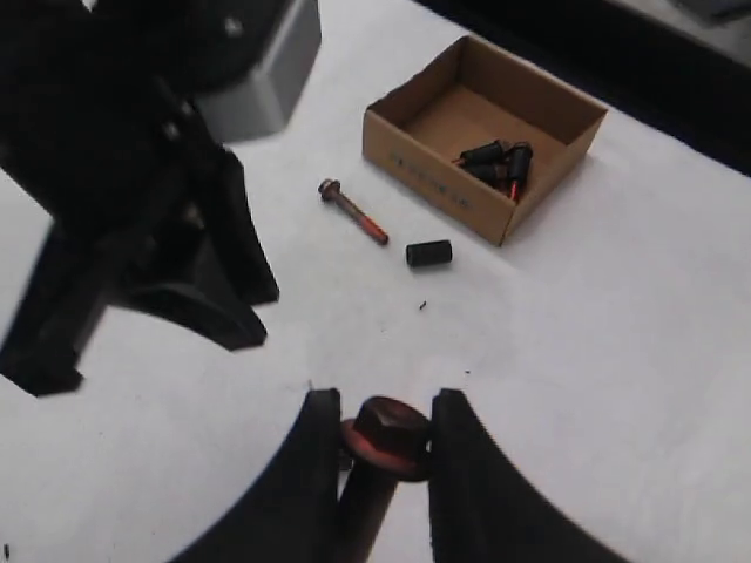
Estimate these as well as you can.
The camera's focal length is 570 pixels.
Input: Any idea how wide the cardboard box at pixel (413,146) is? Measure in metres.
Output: around 0.162 m
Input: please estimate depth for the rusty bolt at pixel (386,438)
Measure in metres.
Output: around 0.100 m
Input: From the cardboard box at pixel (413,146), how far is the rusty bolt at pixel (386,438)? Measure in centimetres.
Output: around 38.3 cm
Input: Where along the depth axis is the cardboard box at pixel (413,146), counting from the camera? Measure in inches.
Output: around 18.2 in
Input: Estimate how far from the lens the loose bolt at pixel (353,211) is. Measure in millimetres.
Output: around 478 mm
